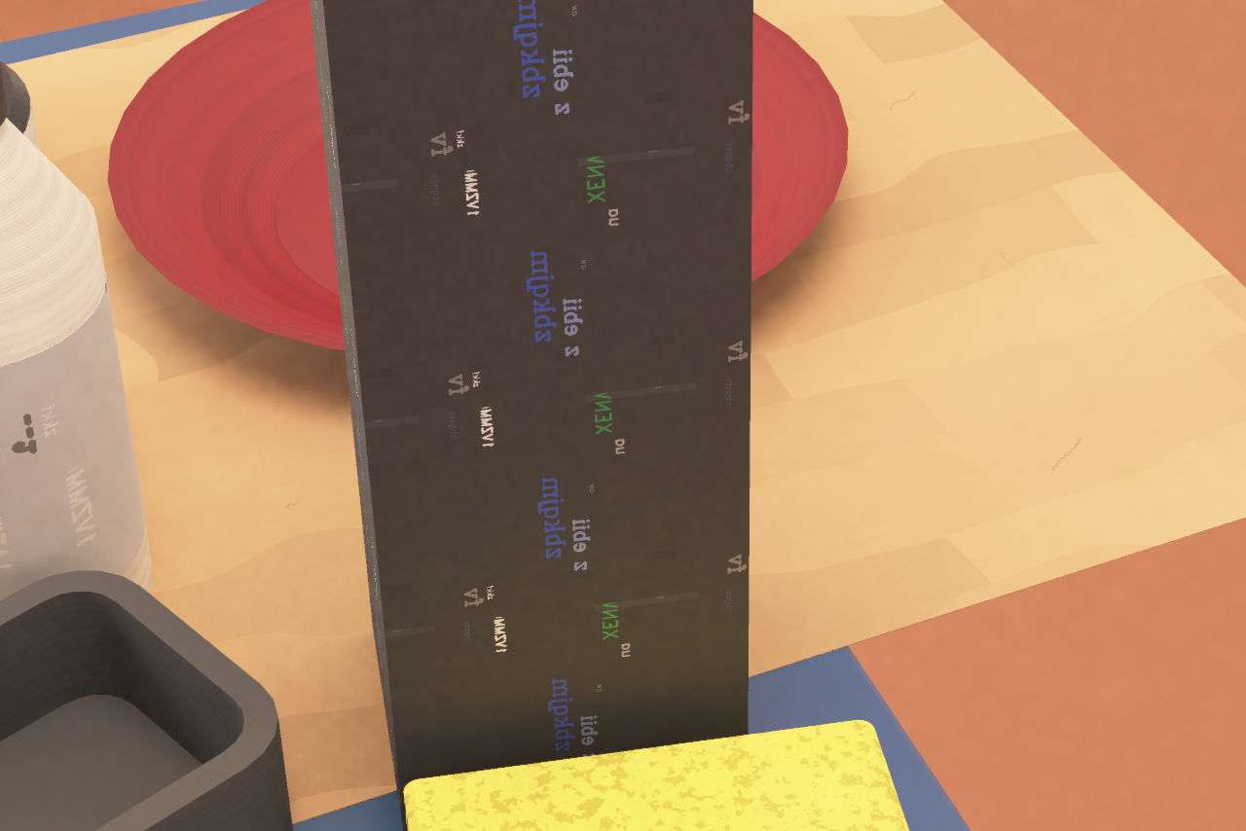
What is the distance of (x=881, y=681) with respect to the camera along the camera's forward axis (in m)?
1.91

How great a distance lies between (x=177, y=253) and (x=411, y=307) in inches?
9.44

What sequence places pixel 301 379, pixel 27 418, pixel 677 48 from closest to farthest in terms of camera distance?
pixel 677 48
pixel 27 418
pixel 301 379

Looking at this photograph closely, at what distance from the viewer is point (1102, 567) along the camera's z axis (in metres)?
1.99

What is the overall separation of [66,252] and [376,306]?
111mm

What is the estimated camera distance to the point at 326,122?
0.56 metres

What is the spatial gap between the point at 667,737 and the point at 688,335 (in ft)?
0.34

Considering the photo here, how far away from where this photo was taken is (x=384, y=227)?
20.60 inches

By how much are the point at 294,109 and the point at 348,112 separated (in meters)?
0.33

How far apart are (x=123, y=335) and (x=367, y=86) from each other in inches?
10.98

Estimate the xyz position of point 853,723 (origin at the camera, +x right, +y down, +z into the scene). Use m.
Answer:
(0.047, 0.063, 0.599)

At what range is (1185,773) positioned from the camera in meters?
1.83

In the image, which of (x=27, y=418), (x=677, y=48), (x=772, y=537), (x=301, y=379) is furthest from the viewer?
(x=301, y=379)

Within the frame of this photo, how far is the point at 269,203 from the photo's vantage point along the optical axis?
2.644 ft

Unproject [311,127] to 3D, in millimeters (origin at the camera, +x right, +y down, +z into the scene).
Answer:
(-89, -82, 834)

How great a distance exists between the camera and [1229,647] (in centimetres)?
192.5

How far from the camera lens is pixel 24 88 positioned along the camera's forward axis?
0.81m

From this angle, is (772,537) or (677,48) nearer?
(677,48)

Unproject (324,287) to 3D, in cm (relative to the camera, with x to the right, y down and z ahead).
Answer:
(-7.9, -3.4, 77.5)

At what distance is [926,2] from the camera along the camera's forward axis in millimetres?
894

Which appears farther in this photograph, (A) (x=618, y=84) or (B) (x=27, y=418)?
(B) (x=27, y=418)

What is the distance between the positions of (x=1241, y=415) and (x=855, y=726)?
0.596 ft
